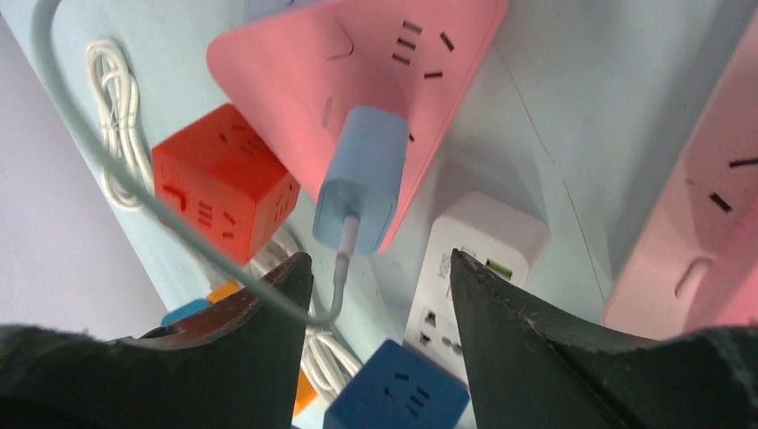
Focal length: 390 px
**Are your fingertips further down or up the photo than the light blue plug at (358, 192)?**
down

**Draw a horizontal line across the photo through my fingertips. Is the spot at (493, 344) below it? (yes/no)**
yes

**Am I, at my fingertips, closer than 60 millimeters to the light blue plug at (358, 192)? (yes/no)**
yes

